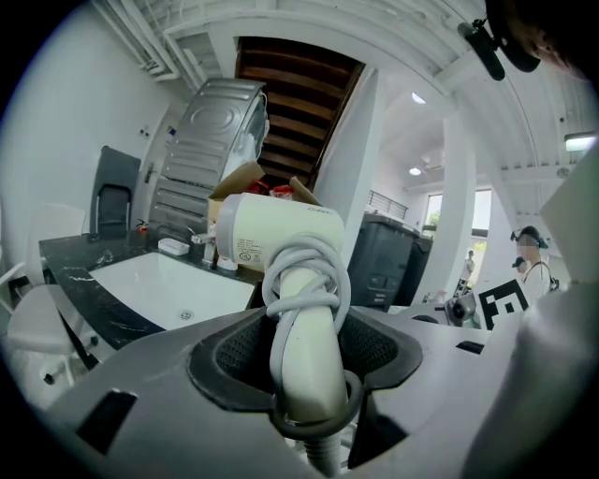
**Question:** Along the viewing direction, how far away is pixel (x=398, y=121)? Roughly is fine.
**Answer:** 5 feet

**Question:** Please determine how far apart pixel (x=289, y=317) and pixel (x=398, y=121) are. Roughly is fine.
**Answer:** 8 feet

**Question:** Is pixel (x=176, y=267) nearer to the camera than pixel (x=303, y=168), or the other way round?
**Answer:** Pixel (x=176, y=267)

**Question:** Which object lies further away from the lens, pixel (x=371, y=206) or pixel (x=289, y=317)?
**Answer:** Pixel (x=371, y=206)

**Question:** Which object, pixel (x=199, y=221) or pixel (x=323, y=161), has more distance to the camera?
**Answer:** Pixel (x=323, y=161)

